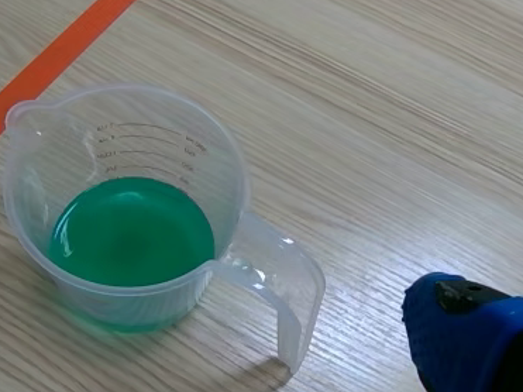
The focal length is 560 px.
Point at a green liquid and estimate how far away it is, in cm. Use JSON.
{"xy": [131, 231], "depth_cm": 27.2}
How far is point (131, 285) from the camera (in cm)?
26.7
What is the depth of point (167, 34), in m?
0.358
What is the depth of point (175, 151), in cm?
25.4
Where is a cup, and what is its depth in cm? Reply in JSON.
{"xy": [90, 138], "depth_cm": 24.0}
